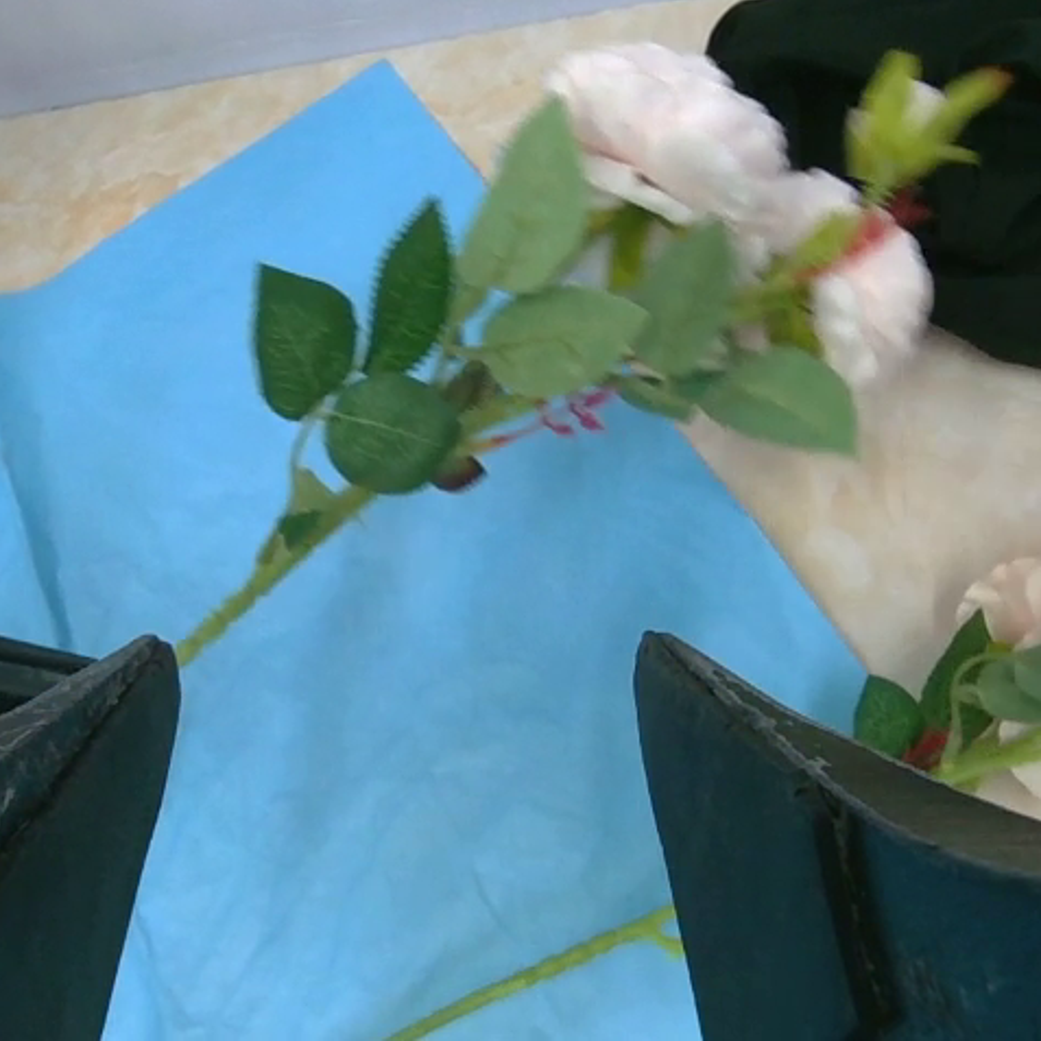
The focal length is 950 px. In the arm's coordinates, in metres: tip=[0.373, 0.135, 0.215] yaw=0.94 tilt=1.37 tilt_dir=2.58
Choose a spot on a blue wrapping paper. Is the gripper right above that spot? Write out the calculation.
Blue wrapping paper: at (22, 474)
Where the gripper would land: (601, 849)
Error right in the picture ≈ -0.262 m
Error up in the picture ≈ 0.186 m
Picture right, in the arm's axes = (cos(yaw), sin(yaw)) = (cos(0.94), sin(0.94)) = (0.590, 0.808)
Picture up, in the arm's axes = (-sin(yaw), cos(yaw)) = (-0.808, 0.590)
Move = error right × picture right + error up × picture up = -0.262 × (0.590, 0.808) + 0.186 × (-0.808, 0.590) = (-0.305, -0.102) m
Goal = tip + move = (0.373, 0.135) + (-0.305, -0.102) = (0.068, 0.033) m
Distance to move = √((-0.305)² + (-0.102)²) = 0.322 m
Lined up (within 0.02 m)? 0.322 ≥ 0.02, so no
